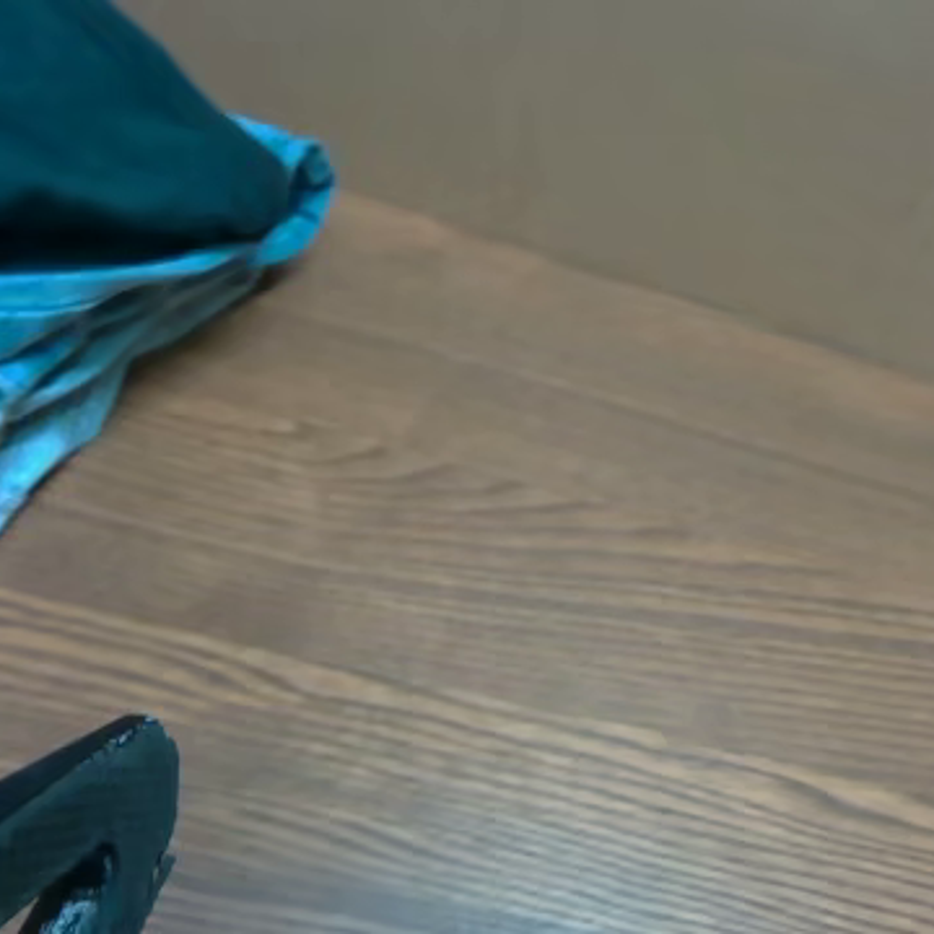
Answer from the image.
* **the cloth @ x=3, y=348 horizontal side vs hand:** left
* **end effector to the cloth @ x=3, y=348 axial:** 17 centimeters
